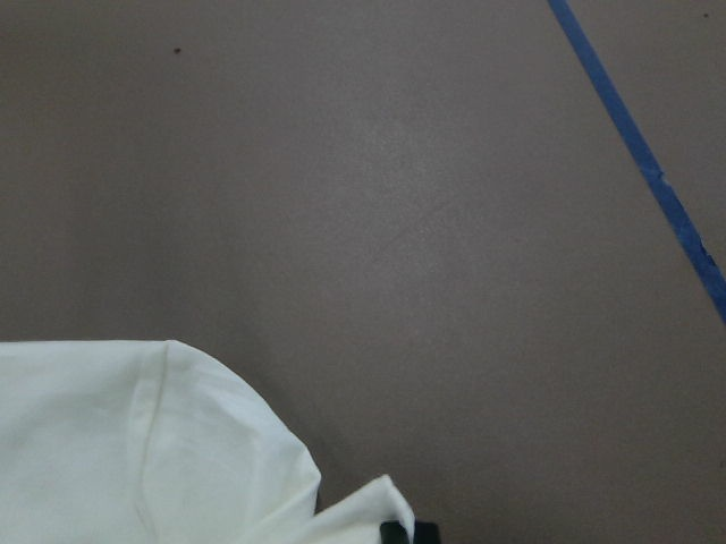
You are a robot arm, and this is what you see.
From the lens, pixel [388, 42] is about 30 centimetres away.
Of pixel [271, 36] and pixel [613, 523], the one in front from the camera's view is pixel [613, 523].
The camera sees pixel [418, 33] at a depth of 30 centimetres.
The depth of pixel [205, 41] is 30 centimetres.
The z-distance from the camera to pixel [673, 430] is 21 centimetres.
